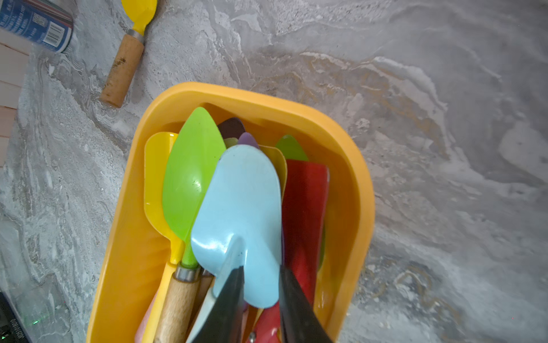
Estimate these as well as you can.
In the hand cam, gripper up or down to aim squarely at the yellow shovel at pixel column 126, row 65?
Up, toward the yellow shovel at pixel column 126, row 65.

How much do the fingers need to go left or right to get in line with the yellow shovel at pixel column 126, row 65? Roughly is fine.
Roughly 6 in left for the yellow shovel at pixel column 126, row 65.

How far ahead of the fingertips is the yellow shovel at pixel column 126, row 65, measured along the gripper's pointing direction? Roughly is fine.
Around 7 in to go.

